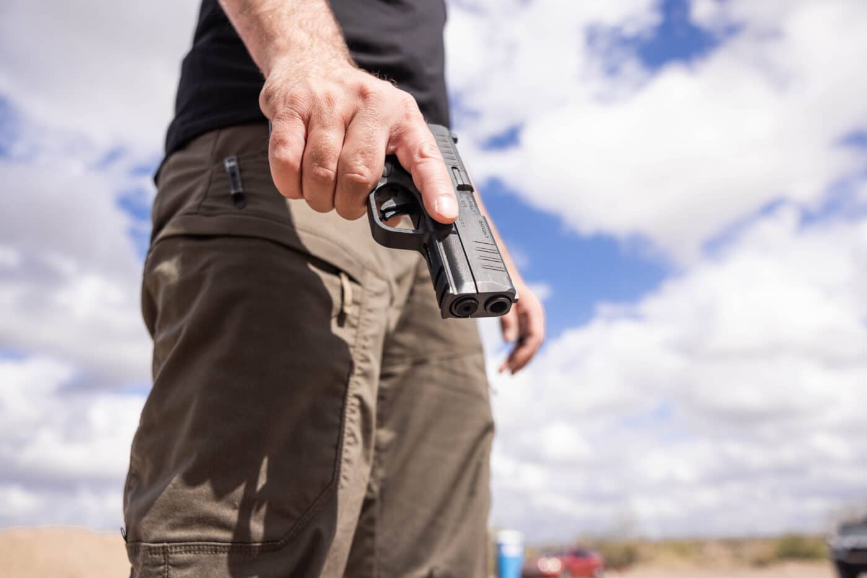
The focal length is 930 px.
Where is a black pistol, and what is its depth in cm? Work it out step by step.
Location: (440, 242)
Edges: (390, 156), (498, 315)
Apparent size = √((498 - 390)² + (315 - 156)²) = 192 px
True size ≈ 12.3 cm
Depth = focal length × true size / apparent size = 930 × 12.3 / 192 = 59.6 cm
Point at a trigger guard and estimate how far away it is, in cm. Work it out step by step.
Location: (394, 232)
Edges: (368, 210), (422, 251)
Apparent size = √((422 - 368)² + (251 - 210)²) = 68 px
True size ≈ 4.4 cm
Depth = focal length × true size / apparent size = 930 × 4.4 / 68 = 60.2 cm
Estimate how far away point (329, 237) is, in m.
0.679
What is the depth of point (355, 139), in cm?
56.4
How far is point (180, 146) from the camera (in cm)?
72.8
